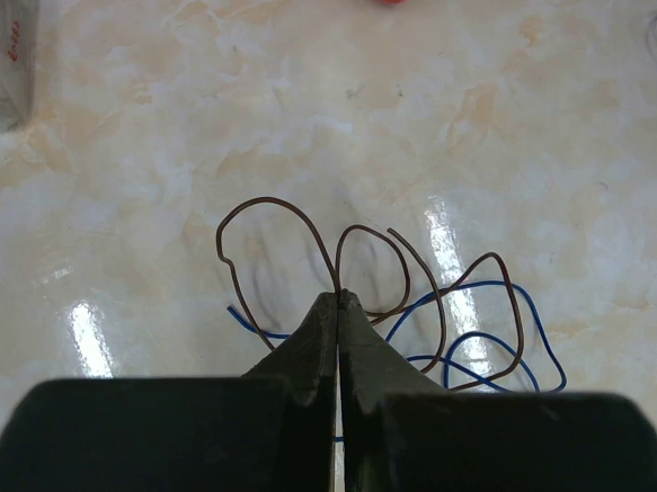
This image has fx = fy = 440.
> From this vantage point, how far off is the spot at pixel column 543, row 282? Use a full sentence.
Looking through the camera, the spot at pixel column 543, row 282 is about 0.205 m away.
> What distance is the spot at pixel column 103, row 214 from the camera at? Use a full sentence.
Along the camera's viewing axis, the spot at pixel column 103, row 214 is 0.186 m out.
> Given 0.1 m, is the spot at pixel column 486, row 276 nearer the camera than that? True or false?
false
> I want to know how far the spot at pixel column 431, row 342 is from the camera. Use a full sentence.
Along the camera's viewing axis, the spot at pixel column 431, row 342 is 0.198 m out.
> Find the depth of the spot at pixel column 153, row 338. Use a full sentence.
The photo places the spot at pixel column 153, row 338 at a depth of 0.186 m.
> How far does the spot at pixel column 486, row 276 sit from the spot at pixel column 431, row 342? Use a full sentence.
The direct distance between the spot at pixel column 431, row 342 and the spot at pixel column 486, row 276 works out to 0.040 m.
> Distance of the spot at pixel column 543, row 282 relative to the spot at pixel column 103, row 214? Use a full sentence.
A string stretched from the spot at pixel column 103, row 214 to the spot at pixel column 543, row 282 would measure 0.200 m.
